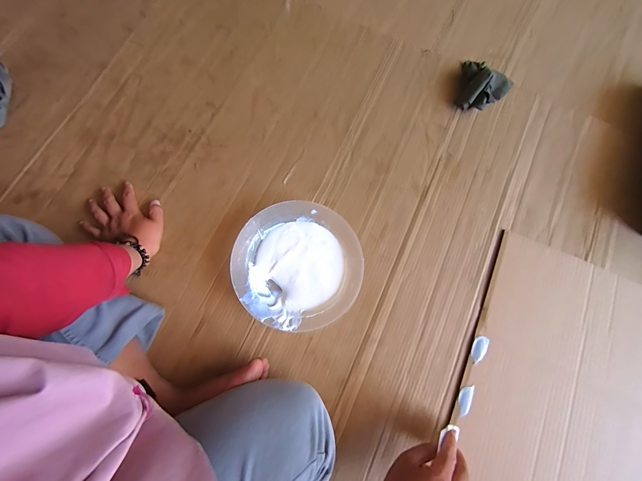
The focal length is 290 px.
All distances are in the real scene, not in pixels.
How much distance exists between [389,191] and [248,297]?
329 millimetres

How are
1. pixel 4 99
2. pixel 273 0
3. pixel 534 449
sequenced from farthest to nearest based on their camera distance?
pixel 273 0 → pixel 4 99 → pixel 534 449

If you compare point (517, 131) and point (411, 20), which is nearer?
point (517, 131)

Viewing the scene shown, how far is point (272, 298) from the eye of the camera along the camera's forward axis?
1.615 feet

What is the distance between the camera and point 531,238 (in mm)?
536

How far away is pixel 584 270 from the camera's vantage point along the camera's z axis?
0.52 m

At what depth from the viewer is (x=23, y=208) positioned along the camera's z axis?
0.51 meters

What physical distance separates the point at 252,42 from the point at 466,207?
0.57 meters

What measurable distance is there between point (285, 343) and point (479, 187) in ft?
1.55

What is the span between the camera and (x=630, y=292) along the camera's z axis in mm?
510

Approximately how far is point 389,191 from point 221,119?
36.9 centimetres

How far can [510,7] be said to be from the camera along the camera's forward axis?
0.66 meters

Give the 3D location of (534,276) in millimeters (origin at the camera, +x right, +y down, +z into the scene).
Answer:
(386, 65, 516)

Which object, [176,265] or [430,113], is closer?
[176,265]

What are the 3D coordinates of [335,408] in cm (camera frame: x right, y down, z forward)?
(2.3, 27.0, 45.7)

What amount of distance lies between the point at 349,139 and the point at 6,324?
0.55 m

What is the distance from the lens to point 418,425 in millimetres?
452

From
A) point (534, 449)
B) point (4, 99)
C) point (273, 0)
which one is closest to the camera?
point (534, 449)

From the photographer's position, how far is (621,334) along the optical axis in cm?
49.2

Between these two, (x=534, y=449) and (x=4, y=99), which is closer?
(x=534, y=449)

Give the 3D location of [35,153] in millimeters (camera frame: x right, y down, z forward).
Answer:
(-543, -166, 542)

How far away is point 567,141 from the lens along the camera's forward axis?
0.59 meters

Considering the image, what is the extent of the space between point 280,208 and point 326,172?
129 mm
